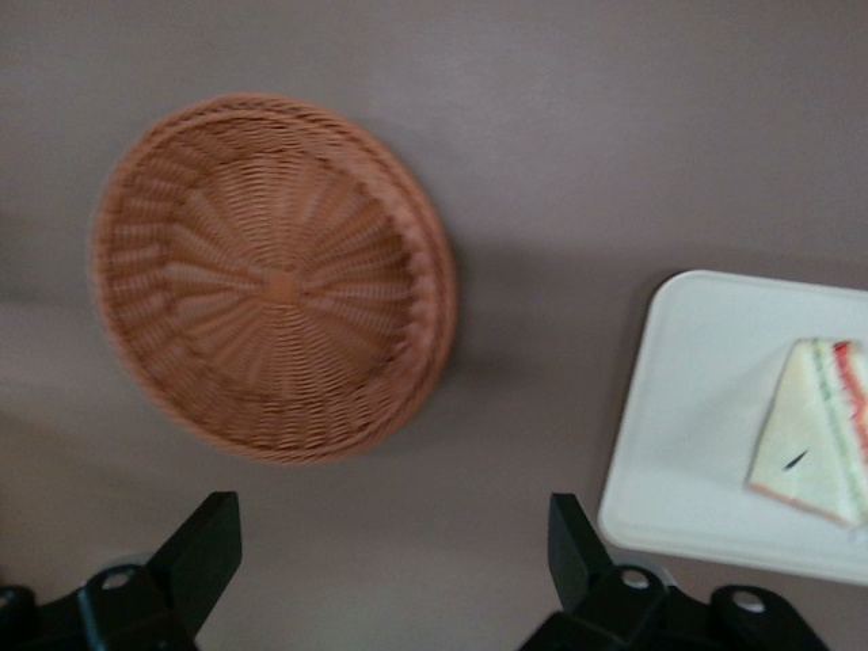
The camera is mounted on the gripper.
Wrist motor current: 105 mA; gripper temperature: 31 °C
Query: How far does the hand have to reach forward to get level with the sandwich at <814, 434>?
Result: 9.1 inches.
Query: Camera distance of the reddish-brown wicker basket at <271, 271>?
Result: 17.6 inches.
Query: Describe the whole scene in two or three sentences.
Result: A round reddish-brown wicker basket sits empty on a plain greyish surface. To its right, a white tray holds a triangular sandwich and is cut off by the edge of the picture. Two black gripper fingers reach in from the bottom.
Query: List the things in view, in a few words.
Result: Wicker basket, white tray, sandwich, black gripper fingers
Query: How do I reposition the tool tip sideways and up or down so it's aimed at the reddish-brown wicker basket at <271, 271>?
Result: 5.0 inches left, then 2.2 inches up.
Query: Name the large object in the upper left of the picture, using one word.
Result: Basket
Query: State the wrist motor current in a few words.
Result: 105 mA
